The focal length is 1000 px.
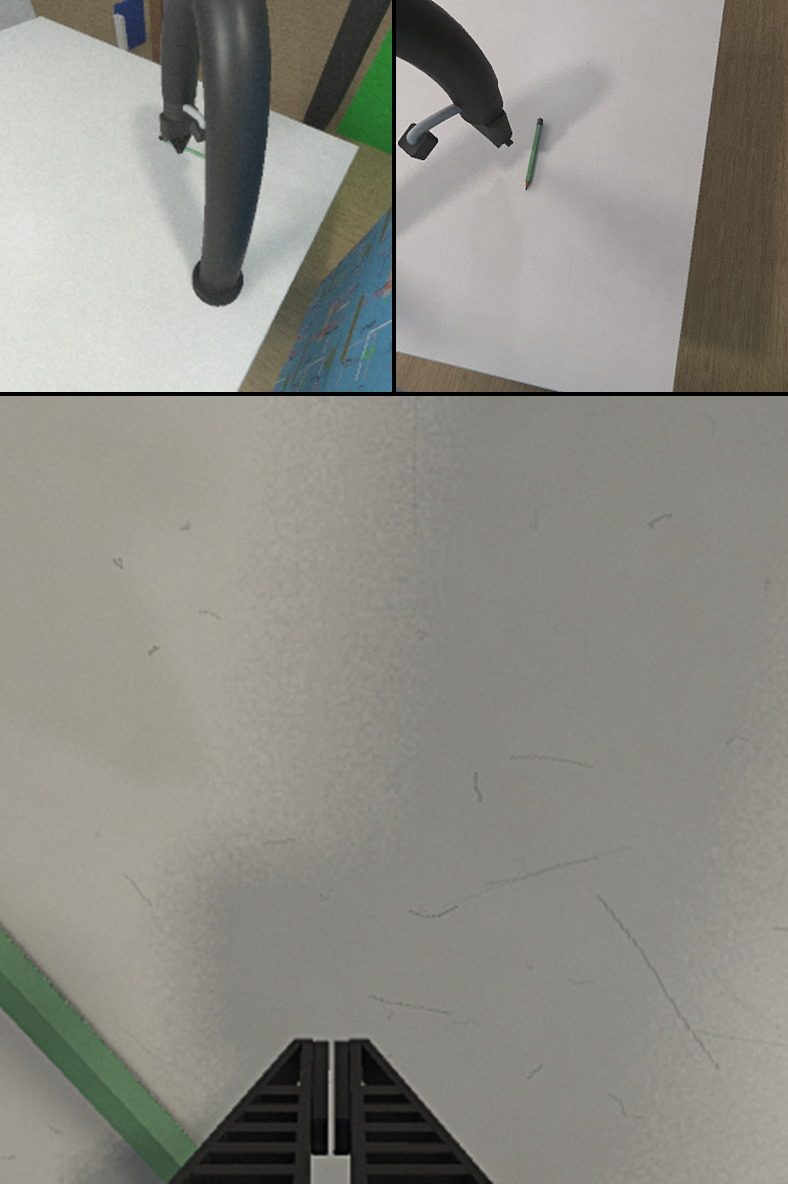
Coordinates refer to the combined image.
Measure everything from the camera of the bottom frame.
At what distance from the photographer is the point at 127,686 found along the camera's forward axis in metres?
0.166

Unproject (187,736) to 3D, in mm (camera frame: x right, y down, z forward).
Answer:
(-35, -9, 170)

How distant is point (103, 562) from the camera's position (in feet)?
0.521

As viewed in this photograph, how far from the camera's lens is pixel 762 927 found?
18.8 centimetres

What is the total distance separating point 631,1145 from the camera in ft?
0.673

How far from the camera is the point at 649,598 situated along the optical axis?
16.5cm

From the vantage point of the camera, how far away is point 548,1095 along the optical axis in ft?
0.656

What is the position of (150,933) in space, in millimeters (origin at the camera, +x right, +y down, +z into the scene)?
(-45, 27, 183)

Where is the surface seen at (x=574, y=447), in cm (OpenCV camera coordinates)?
(2.8, -5.3, 15.6)

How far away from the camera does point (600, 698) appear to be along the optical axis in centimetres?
17.1

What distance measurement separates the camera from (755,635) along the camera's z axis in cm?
16.8

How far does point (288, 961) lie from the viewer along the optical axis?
18.7 centimetres
